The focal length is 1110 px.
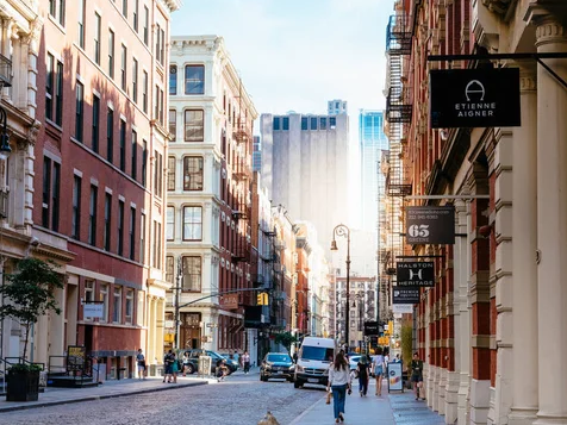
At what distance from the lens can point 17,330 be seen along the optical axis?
40963 mm

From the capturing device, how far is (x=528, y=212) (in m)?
15.5

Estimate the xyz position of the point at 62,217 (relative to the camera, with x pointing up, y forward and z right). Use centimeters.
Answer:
(-20, 4732, -942)

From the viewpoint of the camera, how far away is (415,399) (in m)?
40.7

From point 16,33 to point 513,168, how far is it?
28.9 meters

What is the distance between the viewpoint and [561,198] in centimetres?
1378

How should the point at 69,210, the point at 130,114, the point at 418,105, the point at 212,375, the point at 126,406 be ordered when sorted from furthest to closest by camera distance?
1. the point at 212,375
2. the point at 130,114
3. the point at 69,210
4. the point at 418,105
5. the point at 126,406

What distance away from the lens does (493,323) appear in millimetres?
18985

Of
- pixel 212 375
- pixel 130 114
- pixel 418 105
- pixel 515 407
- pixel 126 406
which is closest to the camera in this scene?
pixel 515 407

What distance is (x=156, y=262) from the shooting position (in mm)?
66598

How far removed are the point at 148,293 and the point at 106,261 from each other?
9315 millimetres

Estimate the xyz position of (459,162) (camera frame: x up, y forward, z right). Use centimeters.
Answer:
(109, 2431, 384)

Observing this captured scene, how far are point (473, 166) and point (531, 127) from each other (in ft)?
16.7

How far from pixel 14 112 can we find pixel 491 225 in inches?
976

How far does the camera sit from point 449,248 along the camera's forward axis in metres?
28.1

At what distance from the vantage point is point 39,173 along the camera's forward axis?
4402cm

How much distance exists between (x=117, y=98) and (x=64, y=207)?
1076 centimetres

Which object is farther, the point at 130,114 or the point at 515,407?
the point at 130,114

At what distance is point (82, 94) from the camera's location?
5075 cm

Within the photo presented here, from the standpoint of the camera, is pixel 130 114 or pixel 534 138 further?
pixel 130 114

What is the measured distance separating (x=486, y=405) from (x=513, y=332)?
4.19m

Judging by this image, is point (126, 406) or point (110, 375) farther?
point (110, 375)

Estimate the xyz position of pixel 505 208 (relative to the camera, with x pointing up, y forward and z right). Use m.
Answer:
(0.05, 16.13, 3.23)
